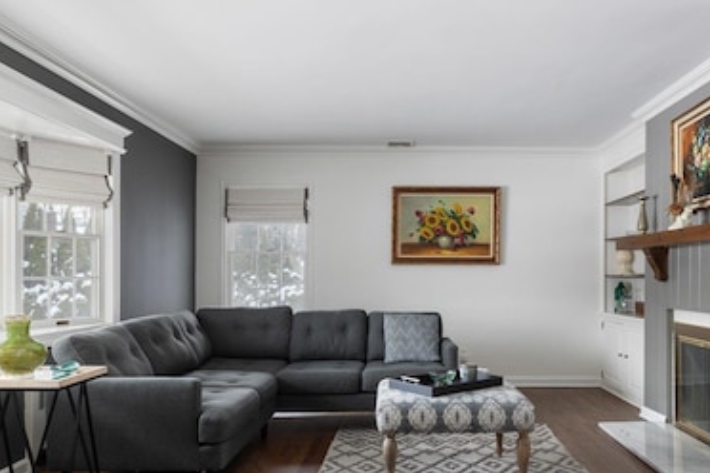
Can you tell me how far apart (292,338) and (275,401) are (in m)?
0.84

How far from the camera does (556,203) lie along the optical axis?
591cm

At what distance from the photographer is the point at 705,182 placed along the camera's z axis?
3.51m

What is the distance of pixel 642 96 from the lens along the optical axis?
13.9 feet

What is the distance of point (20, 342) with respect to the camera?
2.80 m

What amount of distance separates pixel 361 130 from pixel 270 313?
6.01 feet

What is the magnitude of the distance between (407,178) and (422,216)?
16.4 inches

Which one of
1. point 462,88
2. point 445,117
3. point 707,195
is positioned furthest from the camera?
point 445,117

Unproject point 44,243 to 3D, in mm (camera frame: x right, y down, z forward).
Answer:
(-1956, 60, 4055)

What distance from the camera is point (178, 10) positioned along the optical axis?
315 centimetres

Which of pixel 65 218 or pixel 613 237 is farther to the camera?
pixel 613 237

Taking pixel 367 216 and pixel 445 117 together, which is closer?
pixel 445 117

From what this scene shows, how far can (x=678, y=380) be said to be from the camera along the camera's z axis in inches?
154

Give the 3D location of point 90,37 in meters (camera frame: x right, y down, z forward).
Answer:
(-1.43, -1.09, 3.57)

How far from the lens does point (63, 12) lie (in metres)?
3.24

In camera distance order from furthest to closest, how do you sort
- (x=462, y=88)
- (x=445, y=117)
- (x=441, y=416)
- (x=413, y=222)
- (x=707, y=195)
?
(x=413, y=222)
(x=445, y=117)
(x=462, y=88)
(x=707, y=195)
(x=441, y=416)

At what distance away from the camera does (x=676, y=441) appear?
3.59 metres

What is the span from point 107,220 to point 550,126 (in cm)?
366

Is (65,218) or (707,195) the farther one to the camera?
(65,218)

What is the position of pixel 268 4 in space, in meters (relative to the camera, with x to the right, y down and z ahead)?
(-0.40, -1.12, 3.04)

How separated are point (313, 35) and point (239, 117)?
1.95 meters

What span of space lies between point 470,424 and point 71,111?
10.2 ft

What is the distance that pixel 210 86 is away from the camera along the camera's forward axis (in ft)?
14.4
